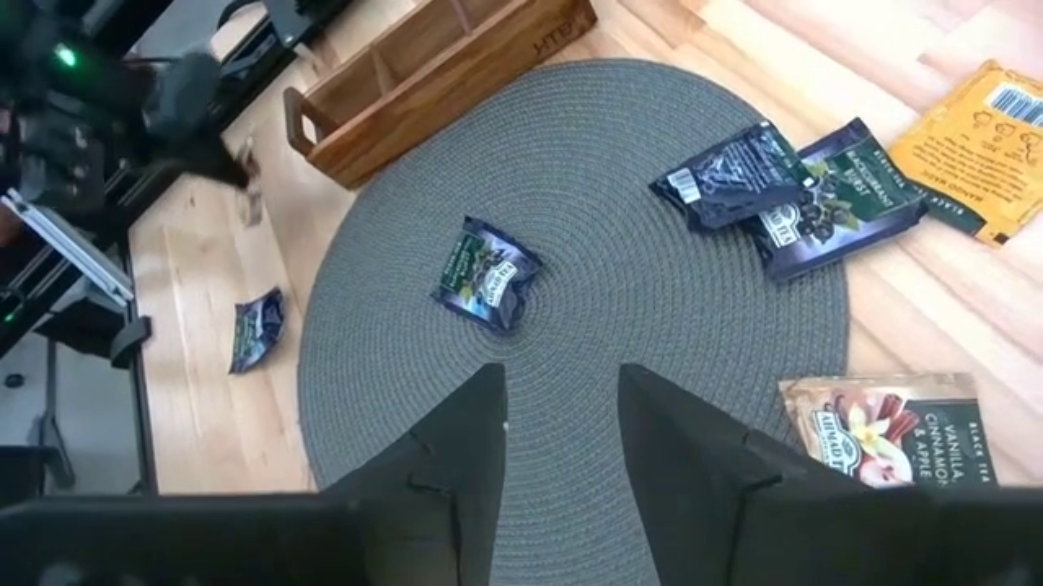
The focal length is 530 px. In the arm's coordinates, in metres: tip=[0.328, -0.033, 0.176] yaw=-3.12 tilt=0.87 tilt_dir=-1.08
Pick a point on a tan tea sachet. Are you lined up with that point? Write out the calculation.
Tan tea sachet: pixel (888, 428)
Going straight down, the gripper lands at: (715, 458)
Error right in the image ≈ 0.074 m
Error up in the image ≈ 0.009 m
Image right, in the arm's axes = (cos(yaw), sin(yaw)) = (cos(-3.12), sin(-3.12)) = (-1.000, -0.022)
Image up, in the arm's axes = (-sin(yaw), cos(yaw)) = (0.022, -1.000)
Move = error right × image right + error up × image up = 0.074 × (-1.000, -0.022) + 0.009 × (0.022, -1.000) = (-0.074, -0.011) m
Goal = tip + move = (0.328, -0.033) + (-0.074, -0.011) = (0.254, -0.044) m
Distance to move = √((-0.074)² + (-0.011)²) = 0.075 m
Lined up (within 0.02 m)? 0.075 ≥ 0.02, so no
